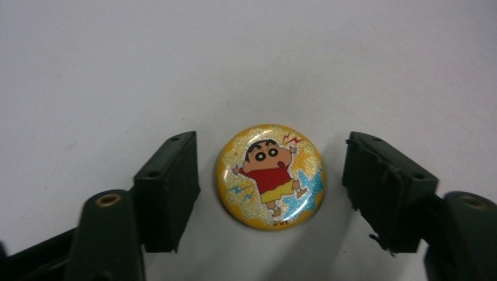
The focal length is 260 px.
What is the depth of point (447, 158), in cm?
11.2
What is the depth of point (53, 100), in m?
0.13
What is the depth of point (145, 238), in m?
0.07
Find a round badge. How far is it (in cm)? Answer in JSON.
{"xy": [271, 185], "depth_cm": 10.2}
